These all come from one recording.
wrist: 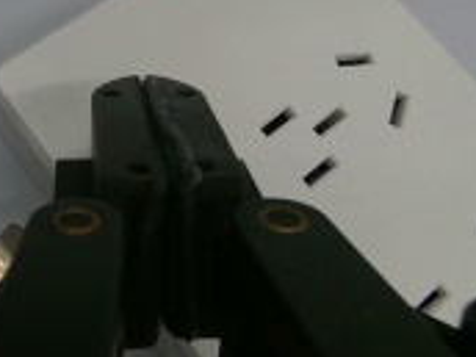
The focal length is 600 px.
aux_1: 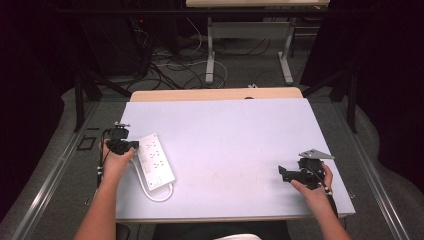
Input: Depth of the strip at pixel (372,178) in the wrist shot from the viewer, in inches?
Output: ~5.0 inches
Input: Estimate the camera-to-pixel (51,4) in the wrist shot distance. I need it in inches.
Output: ~5.6 inches
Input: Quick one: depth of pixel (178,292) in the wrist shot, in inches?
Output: ~3.2 inches
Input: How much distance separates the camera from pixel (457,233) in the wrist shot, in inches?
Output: ~5.2 inches
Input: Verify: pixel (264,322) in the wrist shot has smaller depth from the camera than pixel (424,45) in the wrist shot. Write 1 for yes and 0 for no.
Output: 1
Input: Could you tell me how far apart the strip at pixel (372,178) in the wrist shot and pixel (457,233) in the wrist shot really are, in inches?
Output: ~0.8 inches
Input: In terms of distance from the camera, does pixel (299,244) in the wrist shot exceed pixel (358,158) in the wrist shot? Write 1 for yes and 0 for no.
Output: 0
